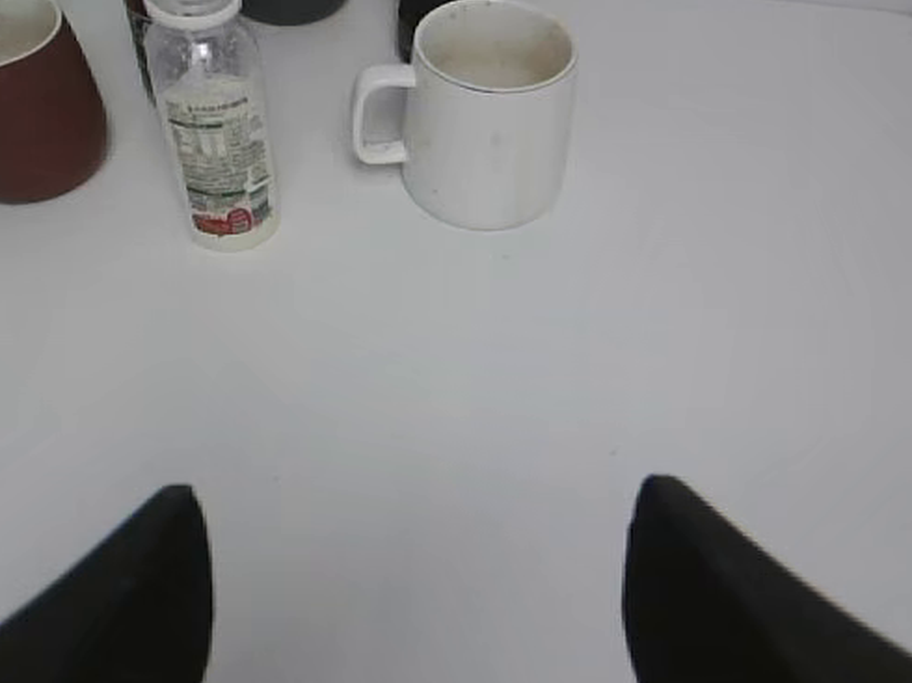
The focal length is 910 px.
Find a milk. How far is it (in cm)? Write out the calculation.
Pixel: (211, 103)
Edge pixels: (156, 107), (260, 90)
Size in pixels = √((260 − 156)² + (107 − 90)²) = 105 px
Physical size ≈ 4.6 cm
Depth = focal length × physical size ÷ size in pixels = 910 × 4.6 ÷ 105 = 39.9 cm
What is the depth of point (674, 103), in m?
0.538
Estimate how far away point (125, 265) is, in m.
0.456
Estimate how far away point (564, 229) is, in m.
0.476
